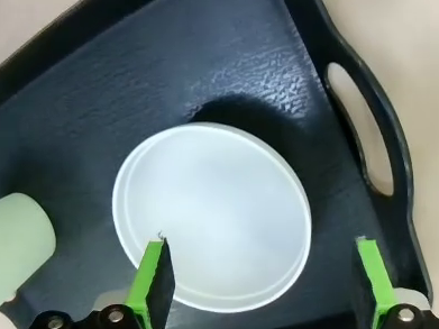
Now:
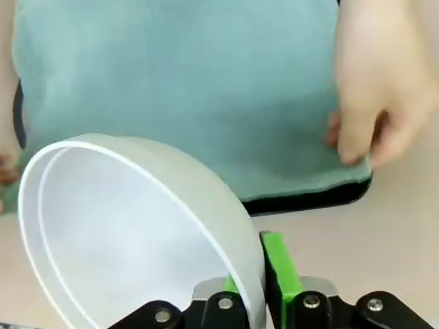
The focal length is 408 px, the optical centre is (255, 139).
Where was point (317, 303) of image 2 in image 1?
on the gripper
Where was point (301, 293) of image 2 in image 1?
on the gripper
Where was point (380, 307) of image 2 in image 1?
on the gripper
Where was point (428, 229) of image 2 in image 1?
out of view
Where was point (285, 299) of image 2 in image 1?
on the gripper
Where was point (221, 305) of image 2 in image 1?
on the gripper
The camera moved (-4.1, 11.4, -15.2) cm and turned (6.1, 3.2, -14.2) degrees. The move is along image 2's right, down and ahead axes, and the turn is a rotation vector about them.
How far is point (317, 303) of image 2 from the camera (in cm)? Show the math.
Same point in image 1: it moves with the camera, so can't triangulate
Depth by eye ~ 10.1 cm
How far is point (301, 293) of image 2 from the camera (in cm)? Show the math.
Same point in image 1: it moves with the camera, so can't triangulate
Depth by eye ~ 10.6 cm
